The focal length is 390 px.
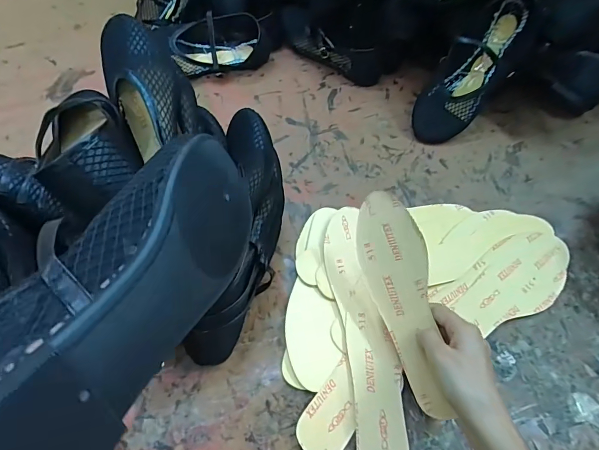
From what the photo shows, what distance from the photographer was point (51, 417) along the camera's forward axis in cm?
13.4

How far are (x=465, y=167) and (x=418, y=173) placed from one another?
80 mm

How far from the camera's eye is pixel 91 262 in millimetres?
171

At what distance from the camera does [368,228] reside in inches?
17.64

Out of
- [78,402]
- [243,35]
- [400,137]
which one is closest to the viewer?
[78,402]

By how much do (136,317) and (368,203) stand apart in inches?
12.86

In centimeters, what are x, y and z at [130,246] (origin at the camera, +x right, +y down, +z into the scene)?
(-8.1, 1.0, 18.2)

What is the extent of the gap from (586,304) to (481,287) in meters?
0.133

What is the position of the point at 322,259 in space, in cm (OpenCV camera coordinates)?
(2.9, 4.4, 49.4)

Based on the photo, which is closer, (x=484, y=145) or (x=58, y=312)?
(x=58, y=312)

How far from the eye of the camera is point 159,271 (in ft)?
0.615

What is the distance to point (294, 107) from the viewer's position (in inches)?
26.10

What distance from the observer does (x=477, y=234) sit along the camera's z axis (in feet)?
1.751

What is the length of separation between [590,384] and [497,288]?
0.133m

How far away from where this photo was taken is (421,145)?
2.063 ft

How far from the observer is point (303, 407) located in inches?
16.57

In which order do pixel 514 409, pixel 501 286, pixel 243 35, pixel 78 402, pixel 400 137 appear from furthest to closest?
1. pixel 243 35
2. pixel 400 137
3. pixel 501 286
4. pixel 514 409
5. pixel 78 402

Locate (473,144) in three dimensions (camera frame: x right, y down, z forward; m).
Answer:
(0.282, -0.131, 0.636)

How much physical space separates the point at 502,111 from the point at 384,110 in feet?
0.640

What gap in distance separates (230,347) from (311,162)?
11.77 inches

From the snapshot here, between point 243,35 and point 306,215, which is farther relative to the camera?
point 243,35

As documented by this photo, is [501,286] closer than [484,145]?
Yes

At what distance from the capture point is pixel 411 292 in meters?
0.416
